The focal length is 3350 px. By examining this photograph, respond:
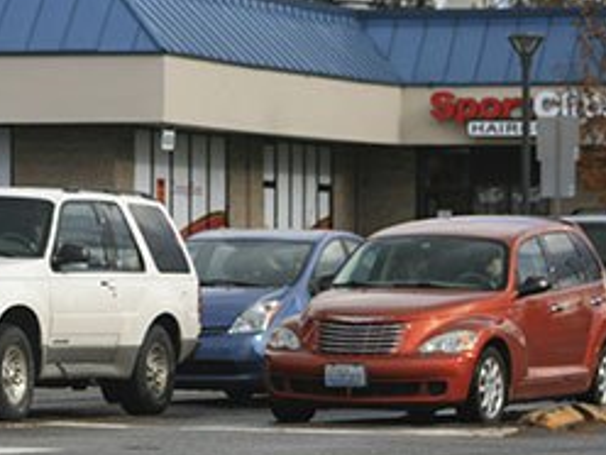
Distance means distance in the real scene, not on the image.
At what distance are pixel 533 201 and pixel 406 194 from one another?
2.87m

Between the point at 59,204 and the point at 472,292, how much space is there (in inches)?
133

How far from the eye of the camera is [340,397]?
84.9ft

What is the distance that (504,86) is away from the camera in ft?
225

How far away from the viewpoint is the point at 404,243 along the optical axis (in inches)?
1090

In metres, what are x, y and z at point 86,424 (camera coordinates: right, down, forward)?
(-1.65, 1.50, 25.47)

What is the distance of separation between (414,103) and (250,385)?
3999 cm

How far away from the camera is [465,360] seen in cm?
2592

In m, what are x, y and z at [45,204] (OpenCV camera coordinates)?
(-2.03, -0.18, 26.34)

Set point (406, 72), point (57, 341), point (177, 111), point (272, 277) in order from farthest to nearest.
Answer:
1. point (406, 72)
2. point (177, 111)
3. point (272, 277)
4. point (57, 341)

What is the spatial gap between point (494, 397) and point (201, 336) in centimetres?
419

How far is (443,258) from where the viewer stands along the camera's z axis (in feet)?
89.9

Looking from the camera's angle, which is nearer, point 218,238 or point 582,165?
point 218,238

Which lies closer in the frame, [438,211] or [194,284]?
[194,284]

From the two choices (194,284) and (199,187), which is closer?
(194,284)

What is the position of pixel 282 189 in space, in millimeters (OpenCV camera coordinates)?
(-422, -768, 68020)

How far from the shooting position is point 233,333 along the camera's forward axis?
29.7 meters

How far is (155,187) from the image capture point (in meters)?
62.2

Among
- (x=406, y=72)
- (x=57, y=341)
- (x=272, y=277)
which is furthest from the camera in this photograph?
(x=406, y=72)

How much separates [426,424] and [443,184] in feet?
149

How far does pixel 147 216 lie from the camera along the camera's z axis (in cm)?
2794

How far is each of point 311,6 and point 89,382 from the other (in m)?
42.6

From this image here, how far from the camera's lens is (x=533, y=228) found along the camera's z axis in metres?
28.1
